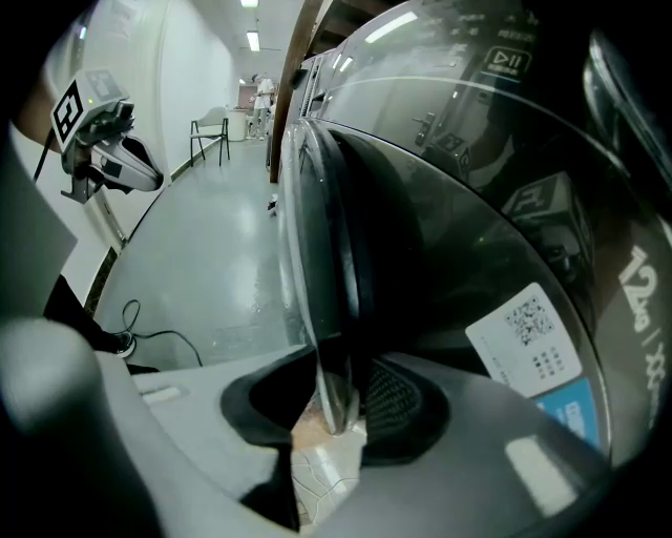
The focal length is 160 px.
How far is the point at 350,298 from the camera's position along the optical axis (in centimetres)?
8.1

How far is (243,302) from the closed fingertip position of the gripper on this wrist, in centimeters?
82.0

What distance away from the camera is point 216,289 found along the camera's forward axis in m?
0.764

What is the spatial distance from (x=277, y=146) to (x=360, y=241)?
1.725m

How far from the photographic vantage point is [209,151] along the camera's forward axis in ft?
5.961

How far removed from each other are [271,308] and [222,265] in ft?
1.480

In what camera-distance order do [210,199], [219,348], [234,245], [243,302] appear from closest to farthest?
[219,348] < [243,302] < [234,245] < [210,199]

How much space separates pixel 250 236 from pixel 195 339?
2.382 ft

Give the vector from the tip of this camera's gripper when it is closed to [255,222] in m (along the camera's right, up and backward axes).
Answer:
(-0.624, 0.410, -1.011)

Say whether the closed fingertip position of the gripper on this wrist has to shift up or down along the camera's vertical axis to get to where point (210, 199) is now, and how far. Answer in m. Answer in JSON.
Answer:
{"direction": "up", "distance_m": 0.708}

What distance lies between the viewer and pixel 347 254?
8.1 centimetres

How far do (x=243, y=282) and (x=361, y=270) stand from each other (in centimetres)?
92.1

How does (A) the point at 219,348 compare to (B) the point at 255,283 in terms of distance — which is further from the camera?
(B) the point at 255,283

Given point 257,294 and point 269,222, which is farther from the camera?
point 269,222

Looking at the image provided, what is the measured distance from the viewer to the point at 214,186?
1311 millimetres

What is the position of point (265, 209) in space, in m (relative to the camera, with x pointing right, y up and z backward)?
(-0.609, 0.496, -1.221)

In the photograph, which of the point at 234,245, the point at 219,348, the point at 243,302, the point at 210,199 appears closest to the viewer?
the point at 219,348

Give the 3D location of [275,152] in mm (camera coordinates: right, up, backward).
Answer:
(-599, 1119, -1278)

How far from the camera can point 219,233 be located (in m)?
0.996

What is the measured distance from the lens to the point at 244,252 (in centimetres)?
93.6

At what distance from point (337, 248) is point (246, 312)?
0.825 metres

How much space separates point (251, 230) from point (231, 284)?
449 mm

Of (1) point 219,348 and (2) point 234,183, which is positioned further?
(2) point 234,183

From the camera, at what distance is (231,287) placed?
31.06 inches

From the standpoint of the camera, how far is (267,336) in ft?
2.212

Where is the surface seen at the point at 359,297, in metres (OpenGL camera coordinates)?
(0.011, -0.015, -0.079)
